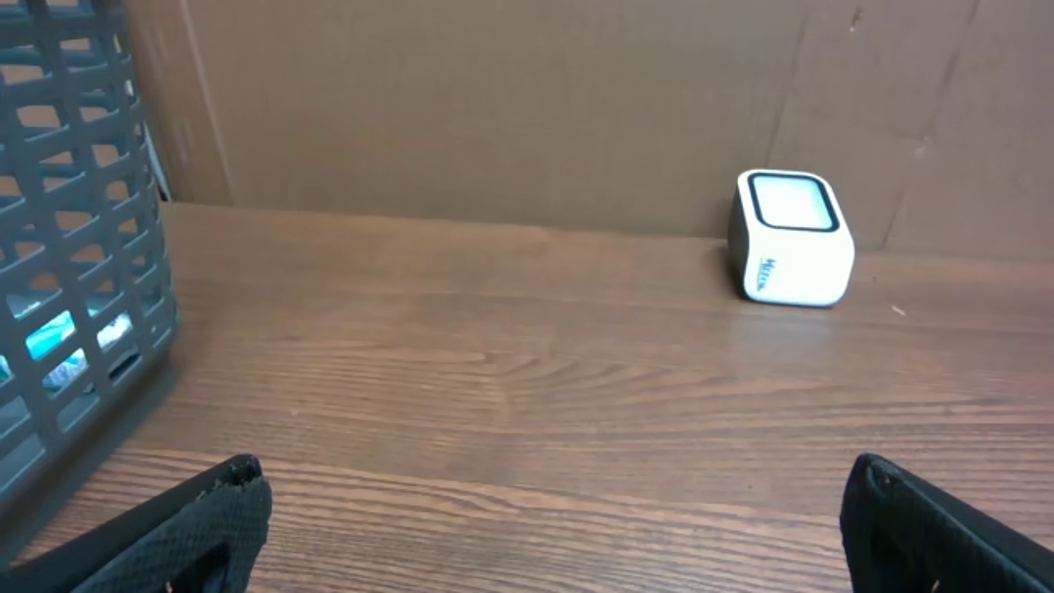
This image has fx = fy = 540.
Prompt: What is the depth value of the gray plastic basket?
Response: 29.4 centimeters

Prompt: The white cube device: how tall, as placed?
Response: 8.8 centimeters

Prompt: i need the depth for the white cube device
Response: 45.7 centimeters

